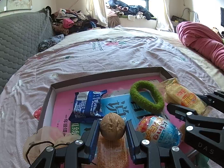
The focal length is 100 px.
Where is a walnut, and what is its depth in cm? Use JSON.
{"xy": [112, 128], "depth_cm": 11.0}
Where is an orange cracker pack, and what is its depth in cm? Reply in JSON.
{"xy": [113, 161], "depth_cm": 10.2}
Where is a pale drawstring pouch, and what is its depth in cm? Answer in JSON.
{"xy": [39, 140], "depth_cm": 9.3}
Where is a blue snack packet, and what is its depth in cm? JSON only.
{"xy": [87, 106], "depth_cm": 17.5}
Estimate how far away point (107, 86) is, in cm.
24.1
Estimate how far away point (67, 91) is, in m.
0.234
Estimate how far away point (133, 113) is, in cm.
18.8
